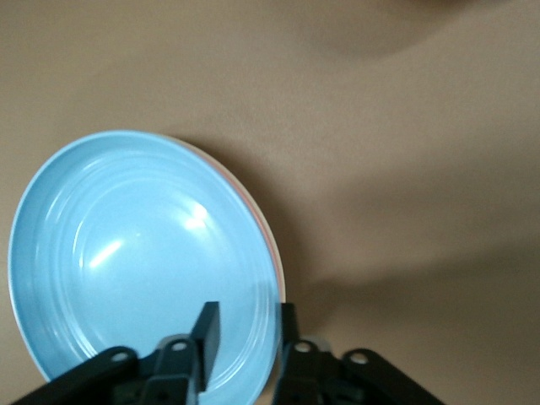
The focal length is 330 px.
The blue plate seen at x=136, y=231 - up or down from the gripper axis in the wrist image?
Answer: up
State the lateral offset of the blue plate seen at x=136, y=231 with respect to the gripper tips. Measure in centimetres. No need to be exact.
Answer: 8 cm to the left
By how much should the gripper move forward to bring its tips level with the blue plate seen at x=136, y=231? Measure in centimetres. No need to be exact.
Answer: 7 cm
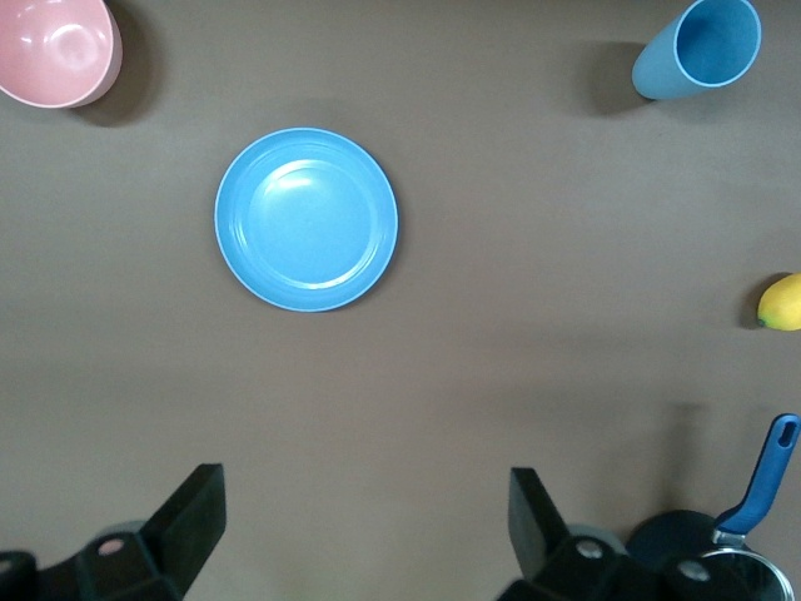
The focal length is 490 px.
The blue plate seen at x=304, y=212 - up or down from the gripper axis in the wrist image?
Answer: up
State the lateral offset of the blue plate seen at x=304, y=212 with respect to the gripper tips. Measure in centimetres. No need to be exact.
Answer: 10 cm to the left
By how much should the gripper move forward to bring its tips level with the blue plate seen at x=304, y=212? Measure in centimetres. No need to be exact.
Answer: 40 cm
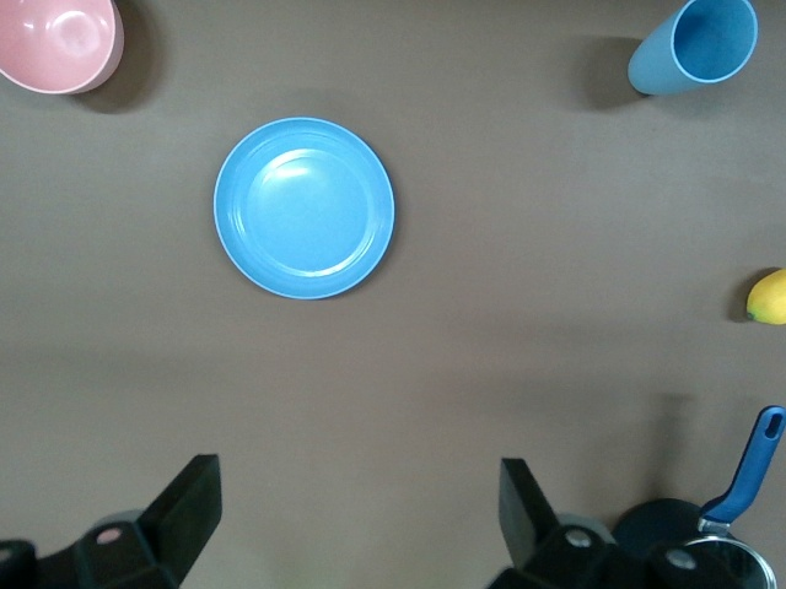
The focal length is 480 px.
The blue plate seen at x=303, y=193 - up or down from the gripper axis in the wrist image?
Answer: up
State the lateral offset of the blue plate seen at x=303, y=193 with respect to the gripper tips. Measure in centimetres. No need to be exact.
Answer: 9 cm to the left
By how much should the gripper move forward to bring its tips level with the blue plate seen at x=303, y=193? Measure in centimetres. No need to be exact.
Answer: 39 cm
